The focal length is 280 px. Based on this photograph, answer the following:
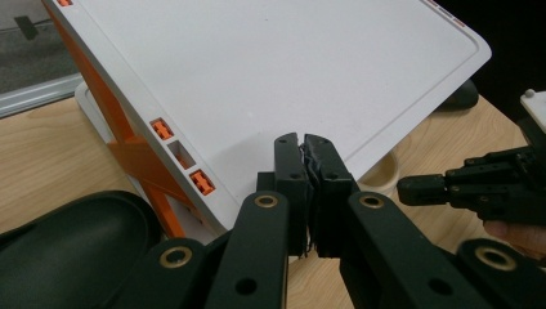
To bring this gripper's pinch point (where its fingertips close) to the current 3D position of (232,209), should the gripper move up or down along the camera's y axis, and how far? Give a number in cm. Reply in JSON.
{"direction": "down", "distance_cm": 1.7}

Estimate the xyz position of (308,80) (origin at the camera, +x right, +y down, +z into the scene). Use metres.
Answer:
(0.018, -0.039, 0.146)

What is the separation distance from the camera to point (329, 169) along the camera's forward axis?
0.268ft

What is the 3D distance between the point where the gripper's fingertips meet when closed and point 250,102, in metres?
0.037

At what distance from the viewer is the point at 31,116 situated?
0.903 ft

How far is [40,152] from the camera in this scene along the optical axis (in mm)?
259

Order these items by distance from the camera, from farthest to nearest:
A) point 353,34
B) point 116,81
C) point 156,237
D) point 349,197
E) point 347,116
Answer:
point 156,237 > point 353,34 > point 347,116 > point 116,81 > point 349,197

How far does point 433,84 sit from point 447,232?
0.228 meters

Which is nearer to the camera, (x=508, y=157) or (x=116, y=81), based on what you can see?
(x=116, y=81)

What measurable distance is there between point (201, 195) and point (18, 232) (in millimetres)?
190

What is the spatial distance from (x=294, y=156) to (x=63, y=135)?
282 millimetres

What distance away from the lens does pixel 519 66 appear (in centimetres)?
63.5

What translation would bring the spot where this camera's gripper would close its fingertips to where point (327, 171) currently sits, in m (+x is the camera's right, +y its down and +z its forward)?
(0.006, 0.003, -0.032)

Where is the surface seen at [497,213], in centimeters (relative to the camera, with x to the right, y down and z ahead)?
(17.2, 4.5, 21.2)

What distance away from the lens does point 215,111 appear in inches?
4.73

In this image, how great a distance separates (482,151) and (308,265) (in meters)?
0.335

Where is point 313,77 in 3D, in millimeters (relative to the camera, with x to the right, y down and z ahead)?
(21, -41, 148)

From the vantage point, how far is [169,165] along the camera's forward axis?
10.4 cm

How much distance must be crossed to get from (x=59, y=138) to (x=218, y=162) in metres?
0.248

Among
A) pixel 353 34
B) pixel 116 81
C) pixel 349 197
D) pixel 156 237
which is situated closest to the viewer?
pixel 349 197

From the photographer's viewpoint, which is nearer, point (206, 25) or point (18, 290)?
point (206, 25)

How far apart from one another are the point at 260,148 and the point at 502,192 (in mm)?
209

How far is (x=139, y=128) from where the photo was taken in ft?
0.366

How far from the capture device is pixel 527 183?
0.216 metres

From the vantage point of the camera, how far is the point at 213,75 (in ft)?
0.427

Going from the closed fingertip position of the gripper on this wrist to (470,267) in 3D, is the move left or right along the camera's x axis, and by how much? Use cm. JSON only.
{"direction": "right", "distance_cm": 2.7}

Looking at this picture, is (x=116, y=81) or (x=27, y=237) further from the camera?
(x=27, y=237)
